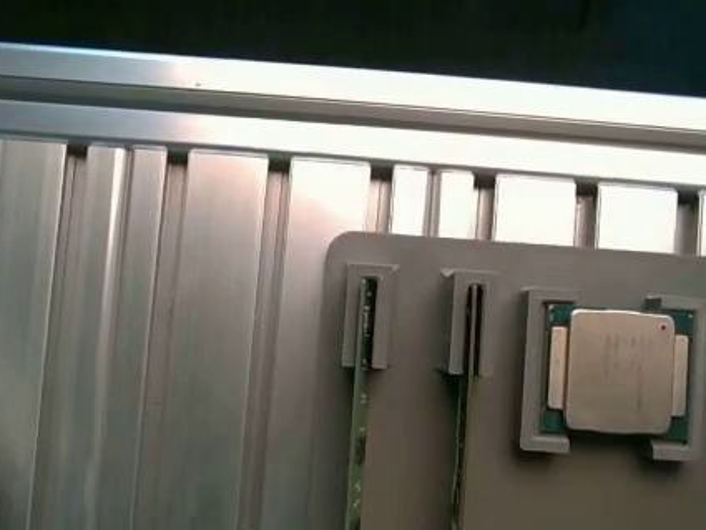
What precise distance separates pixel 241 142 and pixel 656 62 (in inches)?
43.74

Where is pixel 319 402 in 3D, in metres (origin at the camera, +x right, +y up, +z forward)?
(-0.012, -0.052, 0.244)

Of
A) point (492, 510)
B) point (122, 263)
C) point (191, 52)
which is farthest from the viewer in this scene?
point (191, 52)

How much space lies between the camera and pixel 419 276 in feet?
0.808

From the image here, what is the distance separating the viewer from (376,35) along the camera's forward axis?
1.159m

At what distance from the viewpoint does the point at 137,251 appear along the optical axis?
25.7 centimetres

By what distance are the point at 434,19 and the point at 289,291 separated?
1025 millimetres

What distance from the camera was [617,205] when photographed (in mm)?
256

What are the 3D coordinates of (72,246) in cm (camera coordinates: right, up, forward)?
(-11.0, 0.7, 25.8)

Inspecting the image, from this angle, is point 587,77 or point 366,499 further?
point 587,77

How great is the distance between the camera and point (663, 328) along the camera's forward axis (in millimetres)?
228

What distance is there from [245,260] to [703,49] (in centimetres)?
118.5

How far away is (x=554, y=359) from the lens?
0.228m

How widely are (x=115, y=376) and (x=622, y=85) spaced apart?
3.671ft

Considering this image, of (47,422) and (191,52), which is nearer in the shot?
(47,422)

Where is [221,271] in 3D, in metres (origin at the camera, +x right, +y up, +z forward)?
(-0.051, -0.003, 0.255)

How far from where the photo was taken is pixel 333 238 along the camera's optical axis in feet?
0.834

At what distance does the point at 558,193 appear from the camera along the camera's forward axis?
0.843 ft

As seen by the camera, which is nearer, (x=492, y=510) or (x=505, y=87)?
(x=492, y=510)

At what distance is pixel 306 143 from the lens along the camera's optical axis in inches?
10.23

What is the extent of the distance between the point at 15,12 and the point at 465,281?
1.207 m

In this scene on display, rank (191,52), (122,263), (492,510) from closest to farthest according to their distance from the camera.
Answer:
(492,510) → (122,263) → (191,52)

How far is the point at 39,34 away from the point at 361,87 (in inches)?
43.16
